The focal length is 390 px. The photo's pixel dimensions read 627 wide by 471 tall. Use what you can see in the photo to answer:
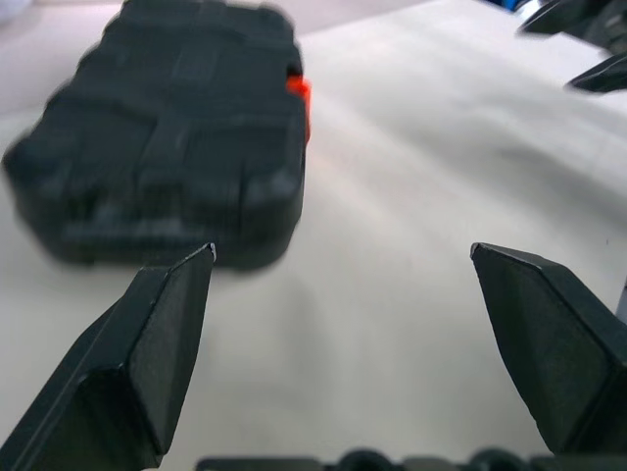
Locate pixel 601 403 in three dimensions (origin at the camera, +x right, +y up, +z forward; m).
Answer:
(0.045, -0.026, 0.060)

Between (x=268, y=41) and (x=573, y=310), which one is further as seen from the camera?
(x=268, y=41)

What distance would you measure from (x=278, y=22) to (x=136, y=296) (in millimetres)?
304

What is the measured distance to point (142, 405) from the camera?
6.1 centimetres

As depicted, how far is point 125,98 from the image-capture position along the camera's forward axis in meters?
0.206

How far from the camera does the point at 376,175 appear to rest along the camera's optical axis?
263mm

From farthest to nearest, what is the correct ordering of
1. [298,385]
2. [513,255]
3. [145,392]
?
[298,385]
[513,255]
[145,392]

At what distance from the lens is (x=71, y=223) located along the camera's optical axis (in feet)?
0.555

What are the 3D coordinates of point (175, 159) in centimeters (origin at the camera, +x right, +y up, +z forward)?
(-6.3, 3.6, 17.8)

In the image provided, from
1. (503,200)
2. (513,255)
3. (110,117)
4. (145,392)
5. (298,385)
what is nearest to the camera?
(145,392)

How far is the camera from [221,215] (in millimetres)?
174

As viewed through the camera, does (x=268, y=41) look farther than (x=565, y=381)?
Yes

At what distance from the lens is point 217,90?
8.86 inches

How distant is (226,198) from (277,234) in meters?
0.031

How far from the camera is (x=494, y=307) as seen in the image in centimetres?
9.2

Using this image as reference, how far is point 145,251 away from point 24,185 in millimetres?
56

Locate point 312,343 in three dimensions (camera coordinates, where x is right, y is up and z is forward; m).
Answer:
(0.000, -0.048, 0.177)

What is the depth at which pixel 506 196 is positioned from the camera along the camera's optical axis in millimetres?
281

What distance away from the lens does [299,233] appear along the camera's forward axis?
0.719 ft

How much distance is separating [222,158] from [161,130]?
0.120 feet

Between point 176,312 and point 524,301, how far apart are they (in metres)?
0.070

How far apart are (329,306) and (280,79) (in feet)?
0.485

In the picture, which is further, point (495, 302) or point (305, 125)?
point (305, 125)
